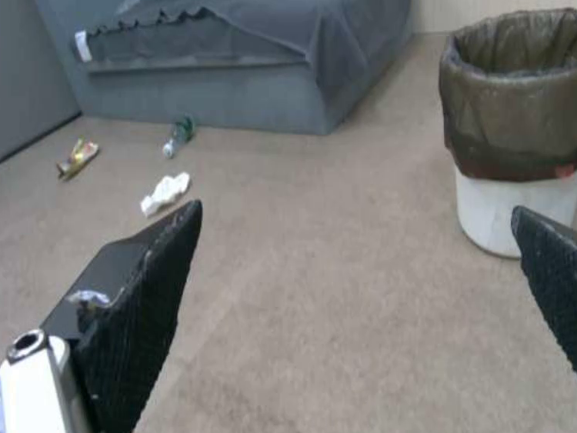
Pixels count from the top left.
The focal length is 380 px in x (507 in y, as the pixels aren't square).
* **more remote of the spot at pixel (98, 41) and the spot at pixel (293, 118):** spot at pixel (98, 41)
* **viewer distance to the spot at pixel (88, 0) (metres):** 1.73
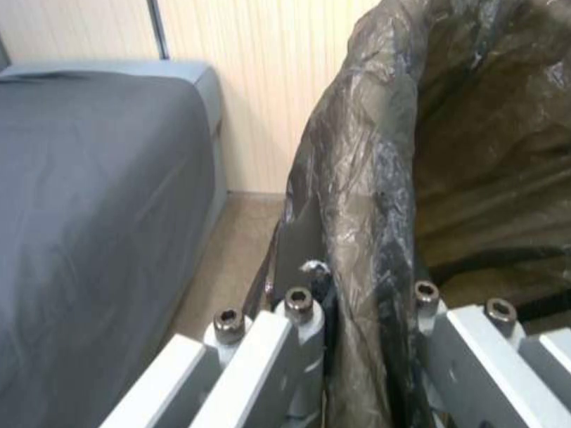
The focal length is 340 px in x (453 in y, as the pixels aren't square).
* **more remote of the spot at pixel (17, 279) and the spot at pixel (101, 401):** spot at pixel (101, 401)
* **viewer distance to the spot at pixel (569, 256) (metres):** 0.20
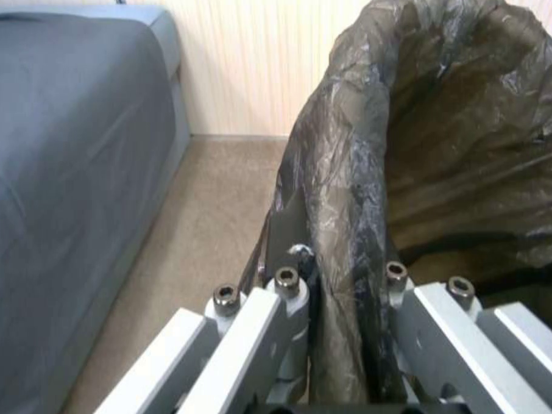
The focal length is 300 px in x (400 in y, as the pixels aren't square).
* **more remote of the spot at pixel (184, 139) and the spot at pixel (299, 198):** spot at pixel (184, 139)
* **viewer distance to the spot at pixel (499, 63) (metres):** 0.18
